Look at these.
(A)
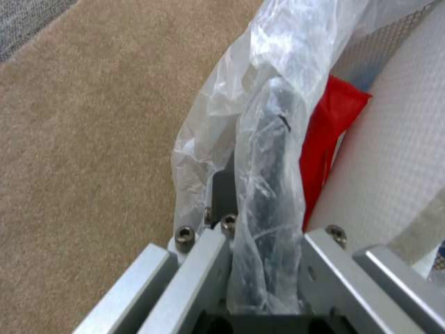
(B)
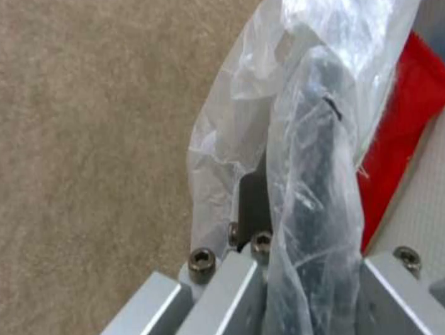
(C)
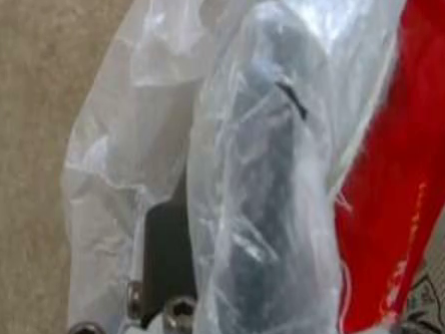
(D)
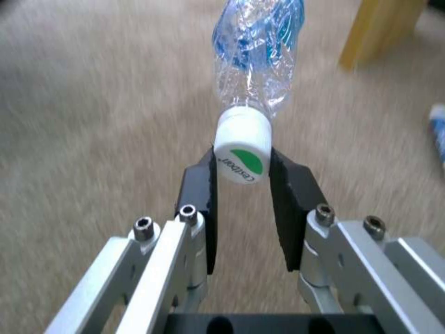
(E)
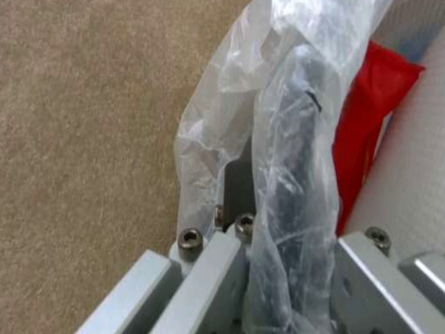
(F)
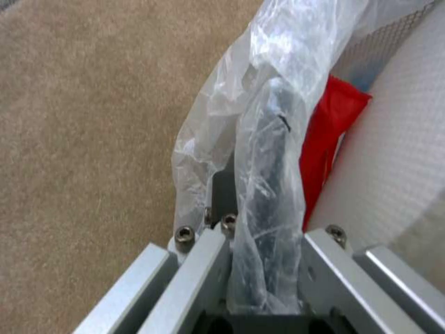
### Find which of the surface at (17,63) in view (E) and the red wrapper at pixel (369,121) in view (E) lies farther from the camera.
The surface at (17,63) in view (E).

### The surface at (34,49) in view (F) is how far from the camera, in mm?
343 mm.

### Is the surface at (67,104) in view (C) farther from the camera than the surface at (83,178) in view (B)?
Yes.

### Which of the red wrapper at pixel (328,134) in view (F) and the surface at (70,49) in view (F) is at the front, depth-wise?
The red wrapper at pixel (328,134) in view (F).

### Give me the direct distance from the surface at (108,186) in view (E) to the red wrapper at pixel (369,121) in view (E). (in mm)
284 mm.

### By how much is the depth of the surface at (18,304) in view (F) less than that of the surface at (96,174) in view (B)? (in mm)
97 mm.

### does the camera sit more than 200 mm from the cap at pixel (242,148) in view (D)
No.

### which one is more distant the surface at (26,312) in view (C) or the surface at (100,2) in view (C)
The surface at (100,2) in view (C).

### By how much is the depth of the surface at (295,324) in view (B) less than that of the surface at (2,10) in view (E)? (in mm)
270 mm.

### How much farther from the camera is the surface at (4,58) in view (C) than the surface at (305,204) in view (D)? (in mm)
309 mm.

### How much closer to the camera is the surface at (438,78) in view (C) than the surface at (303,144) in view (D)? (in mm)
83 mm.

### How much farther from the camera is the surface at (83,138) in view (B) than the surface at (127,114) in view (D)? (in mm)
103 mm.

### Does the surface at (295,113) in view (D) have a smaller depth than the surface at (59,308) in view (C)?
Yes.

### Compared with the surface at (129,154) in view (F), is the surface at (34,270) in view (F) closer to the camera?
Yes.

